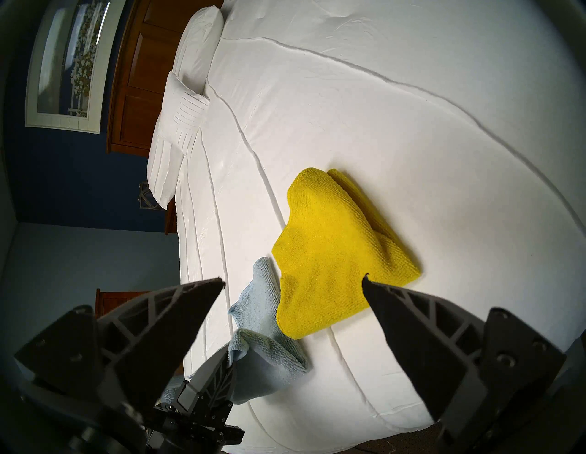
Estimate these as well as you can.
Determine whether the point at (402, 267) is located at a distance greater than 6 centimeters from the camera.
Yep.
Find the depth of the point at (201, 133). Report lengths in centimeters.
99.8 centimeters.
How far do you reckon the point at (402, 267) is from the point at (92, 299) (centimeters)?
259.4 centimeters.
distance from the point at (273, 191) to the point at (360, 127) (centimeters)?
17.8 centimeters.
